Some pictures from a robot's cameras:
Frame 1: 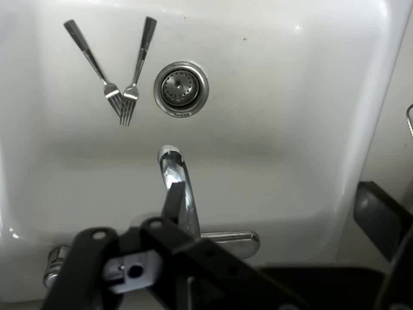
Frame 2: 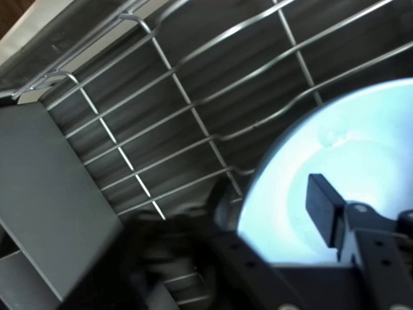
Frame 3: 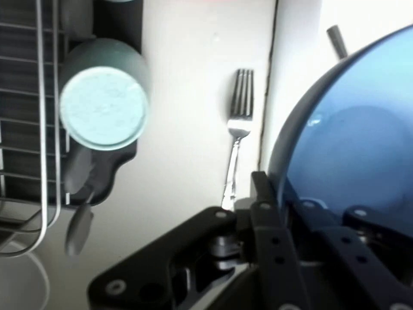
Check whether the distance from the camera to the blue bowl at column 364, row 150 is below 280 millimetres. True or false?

true

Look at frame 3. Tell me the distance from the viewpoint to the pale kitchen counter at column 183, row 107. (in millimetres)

361

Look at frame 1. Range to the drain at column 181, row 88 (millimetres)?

645

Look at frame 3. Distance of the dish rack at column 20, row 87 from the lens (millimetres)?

333

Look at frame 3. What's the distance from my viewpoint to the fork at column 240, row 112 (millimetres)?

344

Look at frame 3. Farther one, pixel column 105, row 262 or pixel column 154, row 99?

pixel column 105, row 262

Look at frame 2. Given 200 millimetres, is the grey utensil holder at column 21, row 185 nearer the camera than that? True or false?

false

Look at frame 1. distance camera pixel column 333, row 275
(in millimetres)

91

